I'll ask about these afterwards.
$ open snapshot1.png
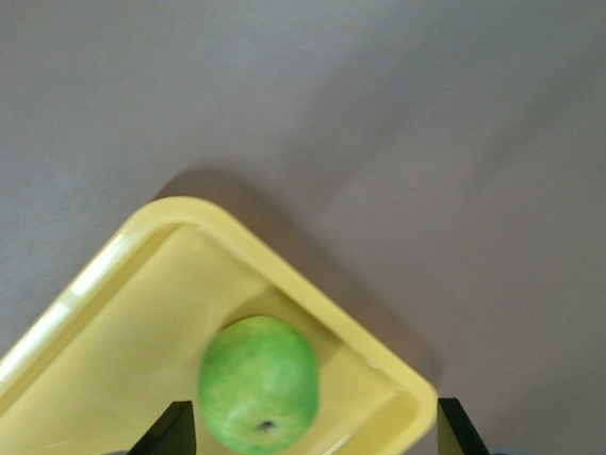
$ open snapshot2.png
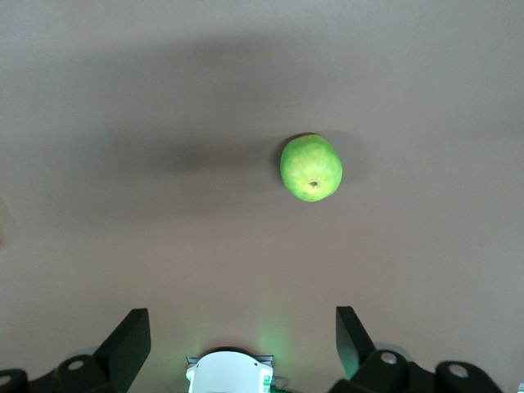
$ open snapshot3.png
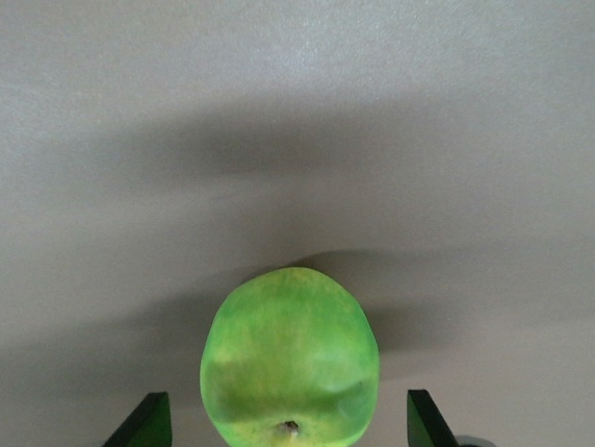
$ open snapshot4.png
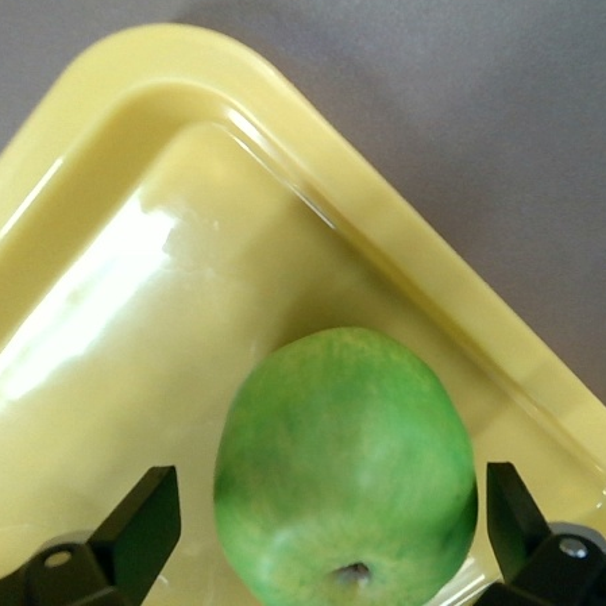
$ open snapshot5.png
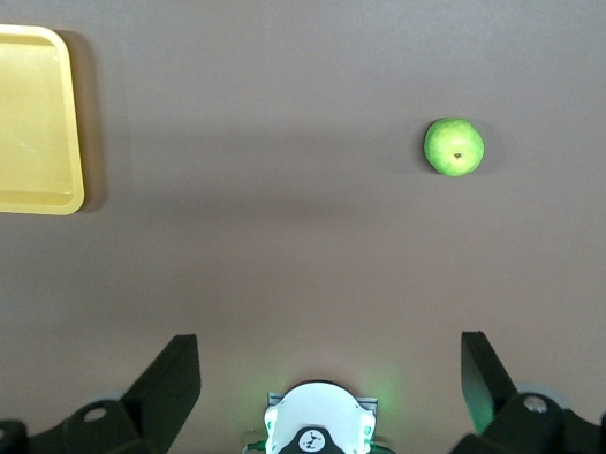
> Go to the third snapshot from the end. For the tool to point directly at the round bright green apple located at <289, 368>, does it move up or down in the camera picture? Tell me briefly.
Nudge it up.
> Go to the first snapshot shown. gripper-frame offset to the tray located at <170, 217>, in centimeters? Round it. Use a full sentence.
The tray located at <170, 217> is 8 centimeters to the left, 7 centimeters up and 7 centimeters forward.
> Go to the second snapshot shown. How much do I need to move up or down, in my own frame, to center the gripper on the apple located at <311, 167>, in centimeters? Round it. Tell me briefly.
Jog 7 centimeters up.
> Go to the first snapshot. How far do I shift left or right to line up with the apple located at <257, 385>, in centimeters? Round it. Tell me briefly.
For the apple located at <257, 385>: 4 centimeters to the left.
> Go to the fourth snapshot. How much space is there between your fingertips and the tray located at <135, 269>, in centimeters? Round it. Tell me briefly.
Looks like 9 centimeters.
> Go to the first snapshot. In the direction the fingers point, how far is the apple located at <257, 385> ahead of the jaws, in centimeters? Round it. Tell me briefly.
Around 7 centimeters to go.
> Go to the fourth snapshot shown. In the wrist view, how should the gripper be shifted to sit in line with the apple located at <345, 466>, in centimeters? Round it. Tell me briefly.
Adjust 1 centimeter to the right and 2 centimeters up.
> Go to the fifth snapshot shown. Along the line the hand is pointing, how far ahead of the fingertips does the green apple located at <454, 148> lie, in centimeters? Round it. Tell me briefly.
The green apple located at <454, 148>: 42 centimeters.
